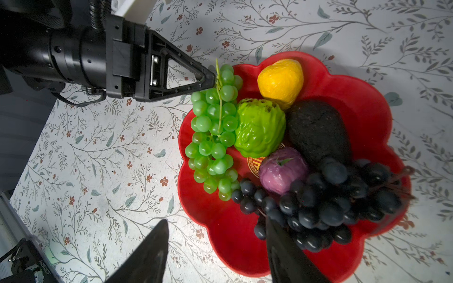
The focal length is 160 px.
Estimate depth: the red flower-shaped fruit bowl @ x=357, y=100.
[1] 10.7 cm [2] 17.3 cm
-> [2] 17.3 cm
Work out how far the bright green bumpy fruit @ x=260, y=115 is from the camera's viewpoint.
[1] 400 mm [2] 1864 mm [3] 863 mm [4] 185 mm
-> [4] 185 mm
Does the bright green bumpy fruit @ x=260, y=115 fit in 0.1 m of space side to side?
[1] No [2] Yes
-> [2] Yes
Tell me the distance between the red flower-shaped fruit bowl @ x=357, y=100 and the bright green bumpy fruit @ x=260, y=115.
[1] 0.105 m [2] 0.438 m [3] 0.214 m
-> [1] 0.105 m
